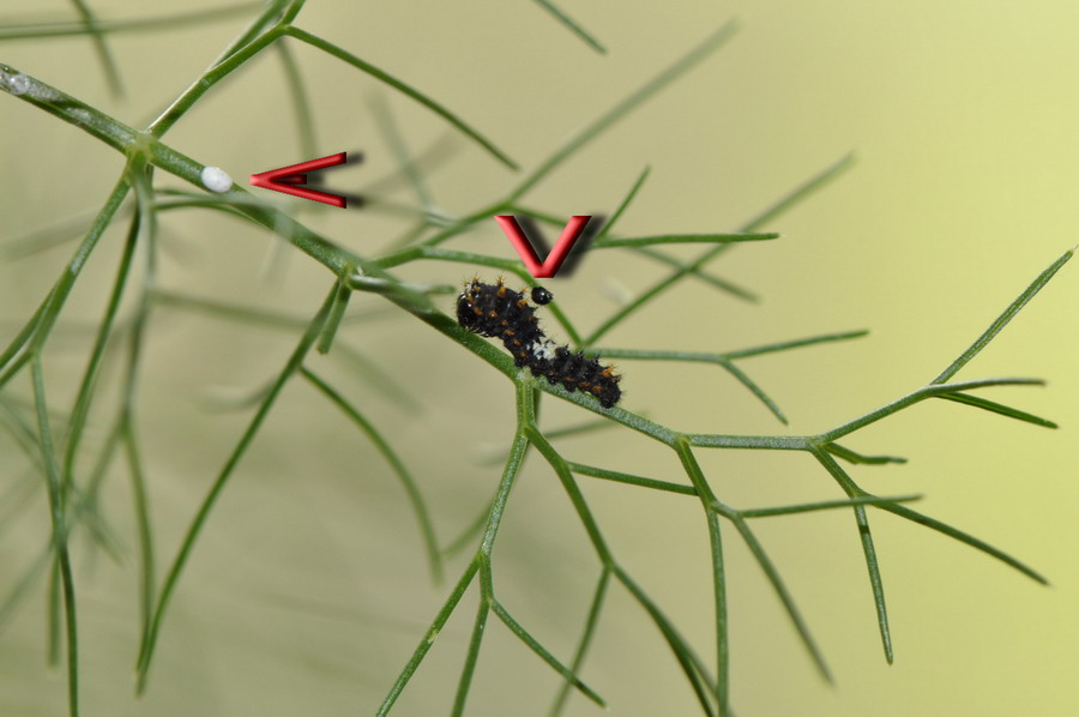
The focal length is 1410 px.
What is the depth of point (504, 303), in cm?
5.7
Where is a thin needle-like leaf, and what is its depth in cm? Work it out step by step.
Pixel: (219, 484)
Edges: (140, 690), (335, 283)
Apparent span = √((335 - 140)² + (690 - 283)²) = 451 px
True span ≈ 1.7 cm
Depth = focal length × true span / apparent span = 1410 × 1.7 / 451 = 5.3 cm
